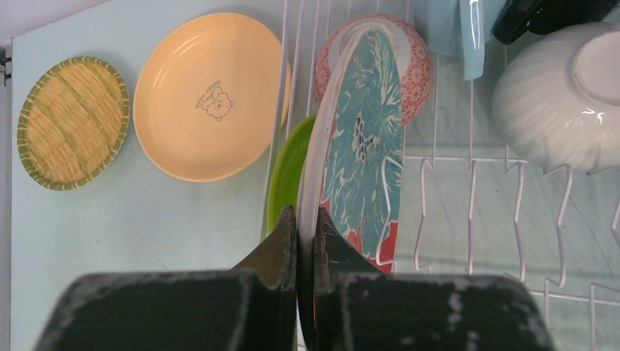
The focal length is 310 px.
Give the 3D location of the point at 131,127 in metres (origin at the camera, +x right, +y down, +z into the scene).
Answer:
(-0.233, -0.063, 0.404)

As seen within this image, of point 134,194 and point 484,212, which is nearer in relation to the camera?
point 484,212

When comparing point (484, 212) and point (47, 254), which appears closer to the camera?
point (484, 212)

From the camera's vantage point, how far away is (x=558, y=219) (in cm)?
27.4

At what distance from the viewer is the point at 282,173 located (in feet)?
0.644

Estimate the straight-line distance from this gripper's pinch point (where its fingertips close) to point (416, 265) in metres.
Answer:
0.190

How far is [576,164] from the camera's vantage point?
237 mm

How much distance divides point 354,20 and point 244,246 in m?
0.255

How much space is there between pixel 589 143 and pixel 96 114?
52.5cm

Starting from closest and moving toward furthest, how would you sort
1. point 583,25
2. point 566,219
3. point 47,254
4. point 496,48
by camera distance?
point 583,25, point 566,219, point 496,48, point 47,254

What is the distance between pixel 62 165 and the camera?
40.7 centimetres

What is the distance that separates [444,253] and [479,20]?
0.651ft

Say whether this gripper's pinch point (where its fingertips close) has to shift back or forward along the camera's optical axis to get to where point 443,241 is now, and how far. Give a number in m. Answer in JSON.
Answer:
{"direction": "forward", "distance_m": 0.147}

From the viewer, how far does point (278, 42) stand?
0.339m

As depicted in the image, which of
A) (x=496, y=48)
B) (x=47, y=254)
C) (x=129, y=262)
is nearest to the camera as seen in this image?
(x=496, y=48)

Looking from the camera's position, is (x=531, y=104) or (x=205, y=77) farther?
(x=205, y=77)

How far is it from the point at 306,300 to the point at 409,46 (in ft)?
0.775

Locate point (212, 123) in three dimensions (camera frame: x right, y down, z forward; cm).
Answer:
(-11.8, -6.2, 37.2)

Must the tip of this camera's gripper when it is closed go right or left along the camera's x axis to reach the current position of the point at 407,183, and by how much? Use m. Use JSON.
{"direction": "right", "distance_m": 0.096}

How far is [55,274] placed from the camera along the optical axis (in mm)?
399

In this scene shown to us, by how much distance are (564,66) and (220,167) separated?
1.045 ft

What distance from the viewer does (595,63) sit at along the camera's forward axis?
20.8 centimetres

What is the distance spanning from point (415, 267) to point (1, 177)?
606 millimetres

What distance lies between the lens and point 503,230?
28.6cm

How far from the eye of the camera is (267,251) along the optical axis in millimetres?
91

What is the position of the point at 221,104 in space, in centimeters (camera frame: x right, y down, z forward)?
(-10.7, -8.5, 37.2)

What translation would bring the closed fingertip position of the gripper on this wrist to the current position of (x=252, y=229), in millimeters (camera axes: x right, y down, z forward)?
(-63, 41, 195)
